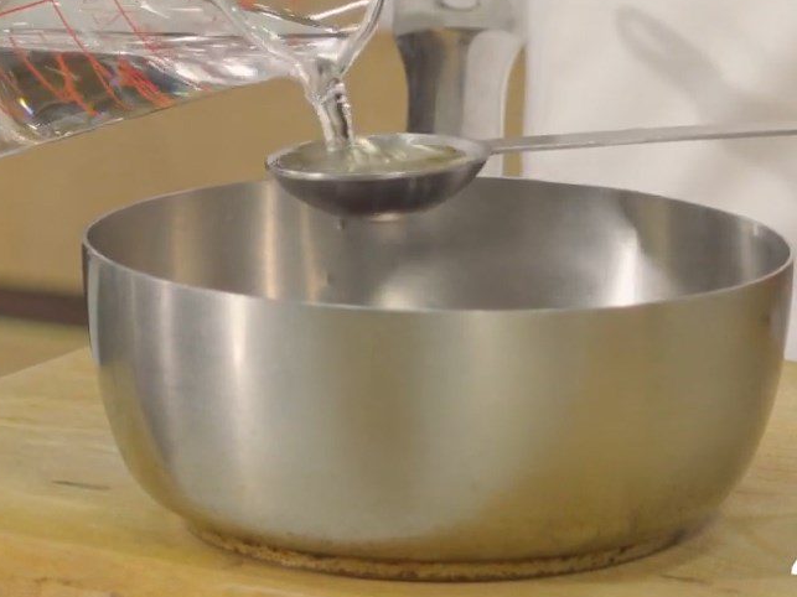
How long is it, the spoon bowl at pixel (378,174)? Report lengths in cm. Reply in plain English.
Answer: Roughly 5.1cm.
